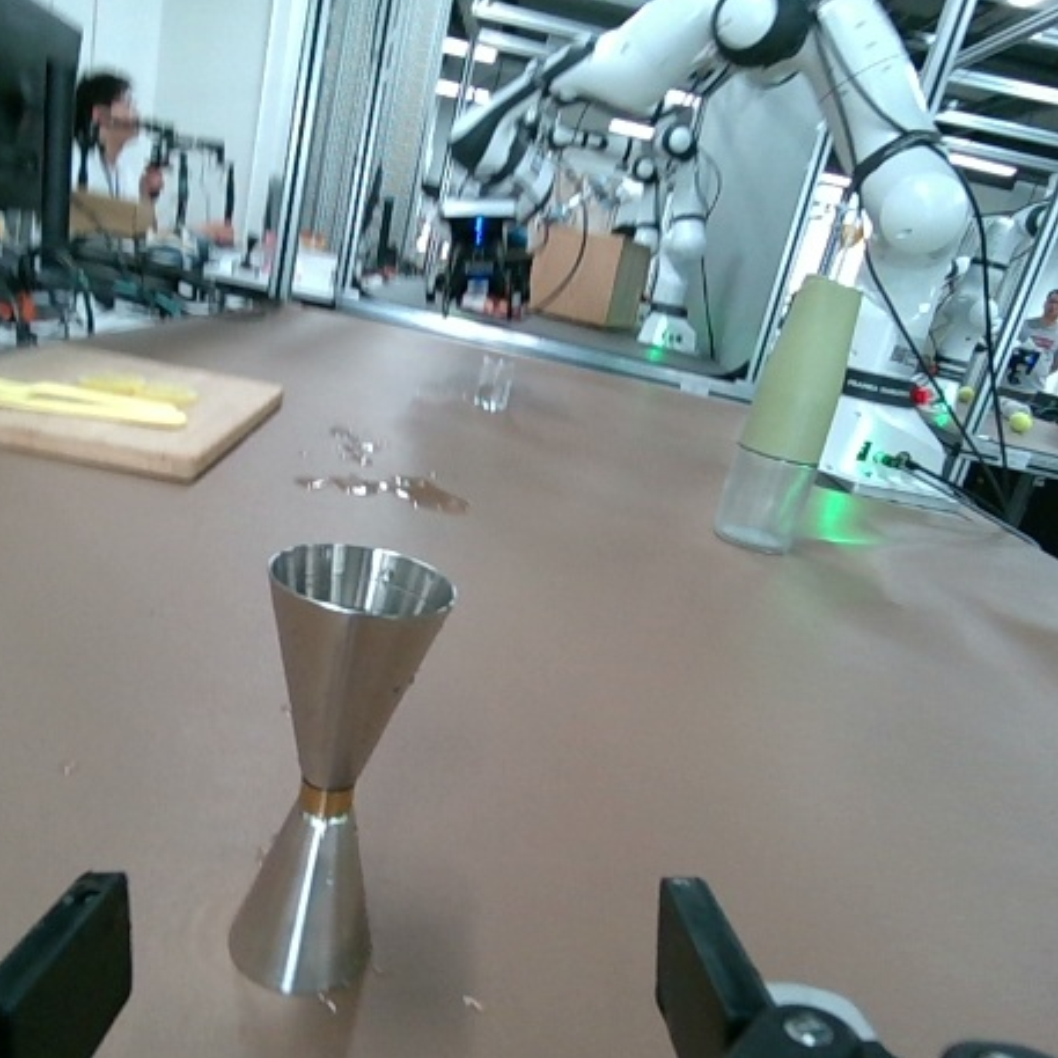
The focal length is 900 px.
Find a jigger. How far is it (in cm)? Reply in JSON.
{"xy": [311, 913], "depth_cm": 24.5}
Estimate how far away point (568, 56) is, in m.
1.12
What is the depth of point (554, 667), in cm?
47.4
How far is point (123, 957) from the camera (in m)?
0.15
